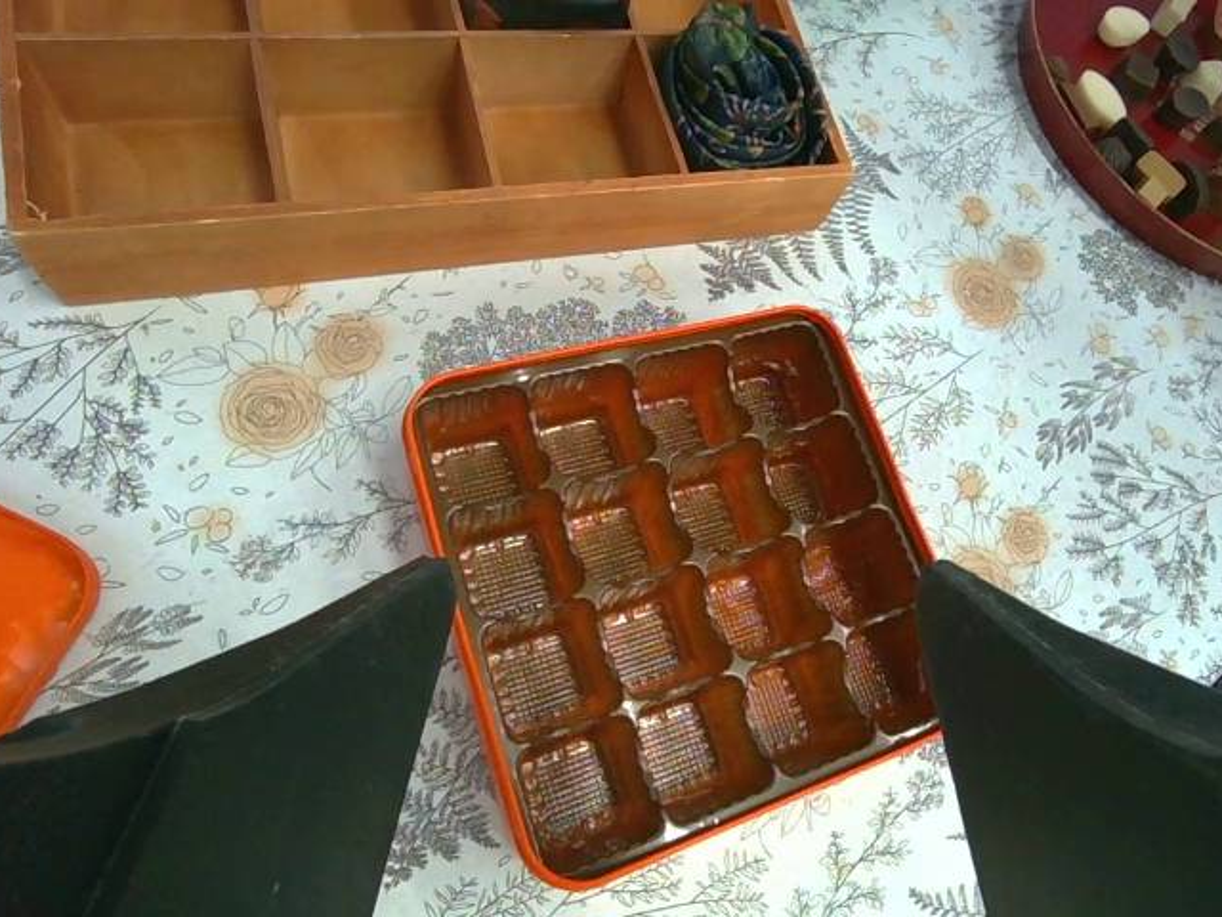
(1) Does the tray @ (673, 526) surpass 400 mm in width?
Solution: No
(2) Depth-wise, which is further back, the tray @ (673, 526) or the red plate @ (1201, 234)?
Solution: red plate
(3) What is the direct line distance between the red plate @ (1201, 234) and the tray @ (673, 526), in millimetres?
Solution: 413
